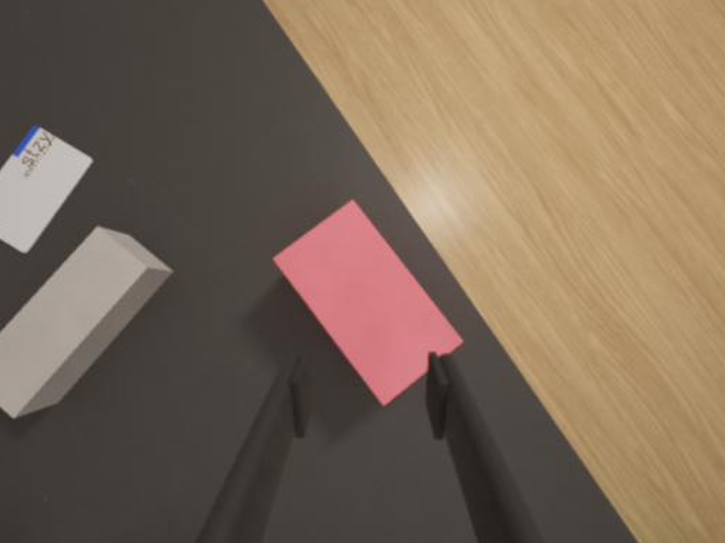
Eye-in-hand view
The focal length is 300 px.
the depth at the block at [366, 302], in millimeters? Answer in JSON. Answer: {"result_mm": 181}
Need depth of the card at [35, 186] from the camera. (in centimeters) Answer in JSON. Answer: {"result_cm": 23.0}
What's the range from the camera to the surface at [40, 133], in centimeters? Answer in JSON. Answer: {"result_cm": 23.4}
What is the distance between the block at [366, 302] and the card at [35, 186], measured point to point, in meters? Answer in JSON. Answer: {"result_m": 0.270}
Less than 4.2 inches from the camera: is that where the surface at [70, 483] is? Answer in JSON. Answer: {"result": false}
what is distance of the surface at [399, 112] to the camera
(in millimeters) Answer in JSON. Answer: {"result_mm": 1113}
